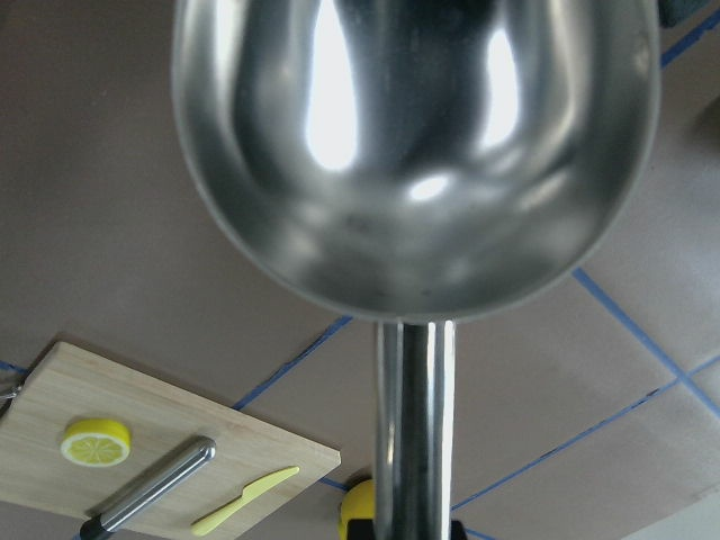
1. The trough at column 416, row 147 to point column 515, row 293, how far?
4.4 cm.
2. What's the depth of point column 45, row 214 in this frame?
36.6 cm.
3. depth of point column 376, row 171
13.2 cm.
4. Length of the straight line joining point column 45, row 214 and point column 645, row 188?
46.5 cm.
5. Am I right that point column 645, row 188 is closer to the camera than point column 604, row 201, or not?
No.
